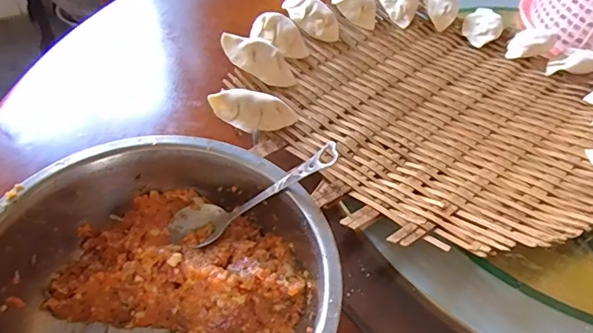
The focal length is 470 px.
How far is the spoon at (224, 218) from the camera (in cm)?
34.8
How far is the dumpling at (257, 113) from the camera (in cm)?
41.5
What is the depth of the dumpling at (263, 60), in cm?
45.6
